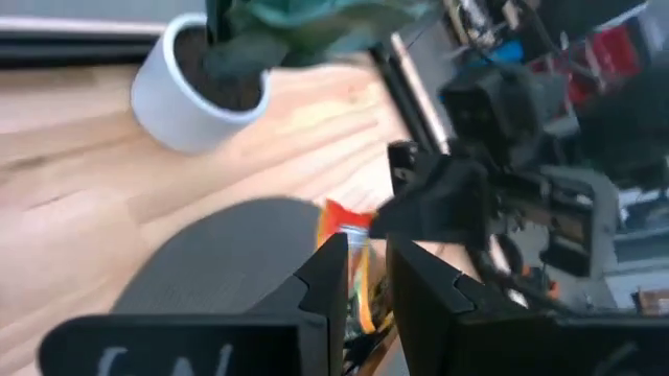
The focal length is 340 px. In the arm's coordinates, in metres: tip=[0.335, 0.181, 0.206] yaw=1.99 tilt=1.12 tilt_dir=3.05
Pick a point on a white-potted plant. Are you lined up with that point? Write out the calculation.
White-potted plant: pixel (201, 85)
Going straight down, the gripper lands at: (137, 329)
Error right in the image ≈ -0.028 m (measured parallel to the ground, though from here the point appears right of the landing spot)
Error up in the image ≈ 0.163 m
Image right, in the arm's axes = (cos(yaw), sin(yaw)) = (cos(1.99), sin(1.99)) = (-0.407, 0.913)
Image up, in the arm's axes = (-sin(yaw), cos(yaw)) = (-0.913, -0.407)
Move = error right · image right + error up · image up = -0.028 · (-0.407, 0.913) + 0.163 · (-0.913, -0.407) = (-0.137, -0.092) m
New position = tip + move = (0.335, 0.181) + (-0.137, -0.092) = (0.198, 0.089) m
Length of the move = √((-0.137)² + (-0.092)²) = 0.165 m
Lined up (within 0.02 m)? 0.165 ≥ 0.02, so no
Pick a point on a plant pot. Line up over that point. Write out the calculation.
Plant pot: pixel (189, 123)
Going straight down, the gripper lands at: (137, 329)
Error right in the image ≈ -0.022 m (measured parallel to the ground, though from here the point appears right of the landing spot)
Error up in the image ≈ 0.143 m
Image right, in the arm's axes = (cos(yaw), sin(yaw)) = (cos(1.99), sin(1.99)) = (-0.407, 0.913)
Image up, in the arm's axes = (-sin(yaw), cos(yaw)) = (-0.913, -0.407)
Move = error right · image right + error up · image up = -0.022 · (-0.407, 0.913) + 0.143 · (-0.913, -0.407) = (-0.122, -0.078) m
New position = tip + move = (0.335, 0.181) + (-0.122, -0.078) = (0.213, 0.103) m
Length of the move = √((-0.122)² + (-0.078)²) = 0.145 m
Already lined up (within 0.02 m)? 0.145 ≥ 0.02, so no
